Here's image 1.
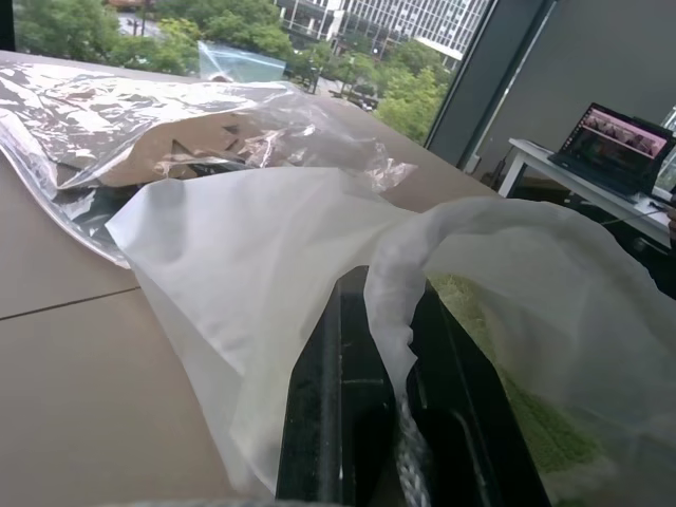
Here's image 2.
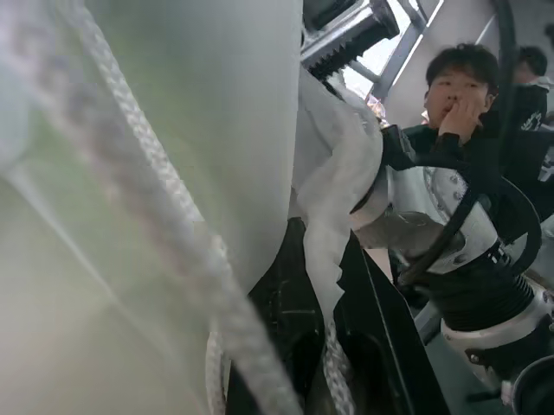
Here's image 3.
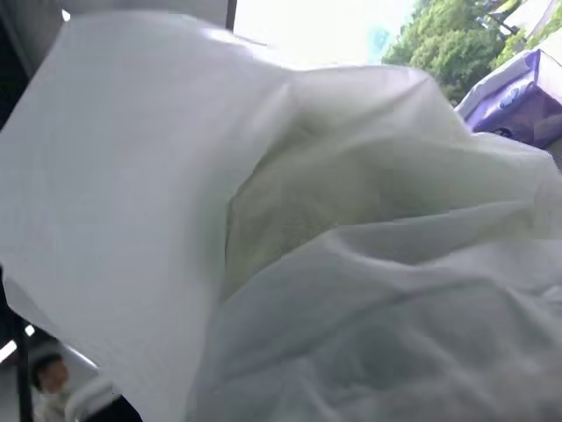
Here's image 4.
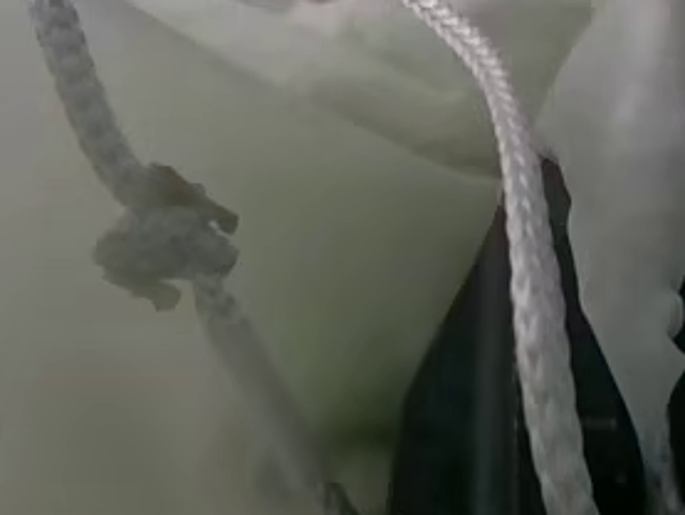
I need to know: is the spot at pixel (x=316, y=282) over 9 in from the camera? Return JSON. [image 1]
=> {"answer": false}
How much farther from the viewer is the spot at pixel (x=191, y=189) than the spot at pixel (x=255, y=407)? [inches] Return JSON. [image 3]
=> {"answer_in": 1.5}
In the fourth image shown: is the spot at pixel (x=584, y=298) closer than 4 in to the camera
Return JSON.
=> {"answer": true}
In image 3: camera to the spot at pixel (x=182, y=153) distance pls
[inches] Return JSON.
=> {"answer_in": 5.0}
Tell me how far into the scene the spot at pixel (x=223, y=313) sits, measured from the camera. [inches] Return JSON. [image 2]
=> {"answer_in": 2.8}
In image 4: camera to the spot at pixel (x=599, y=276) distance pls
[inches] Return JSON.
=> {"answer_in": 2.6}
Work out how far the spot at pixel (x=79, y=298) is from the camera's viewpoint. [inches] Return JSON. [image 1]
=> {"answer_in": 7.2}
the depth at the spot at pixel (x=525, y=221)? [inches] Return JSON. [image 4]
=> {"answer_in": 2.7}
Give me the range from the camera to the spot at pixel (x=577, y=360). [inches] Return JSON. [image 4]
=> {"answer_in": 2.5}
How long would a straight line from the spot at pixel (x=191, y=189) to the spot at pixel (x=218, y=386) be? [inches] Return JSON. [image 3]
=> {"answer_in": 2.6}
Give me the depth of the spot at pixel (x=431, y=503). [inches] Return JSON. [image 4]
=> {"answer_in": 2.4}
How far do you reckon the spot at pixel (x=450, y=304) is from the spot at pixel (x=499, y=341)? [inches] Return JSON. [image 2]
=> {"answer_in": 1.5}
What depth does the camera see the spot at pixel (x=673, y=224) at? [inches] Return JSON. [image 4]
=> {"answer_in": 2.7}
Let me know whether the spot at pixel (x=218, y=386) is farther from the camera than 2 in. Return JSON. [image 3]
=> {"answer": true}
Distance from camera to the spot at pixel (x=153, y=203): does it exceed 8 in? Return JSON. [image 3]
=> {"answer": false}
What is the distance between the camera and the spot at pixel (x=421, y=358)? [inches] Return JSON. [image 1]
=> {"answer_in": 2.4}
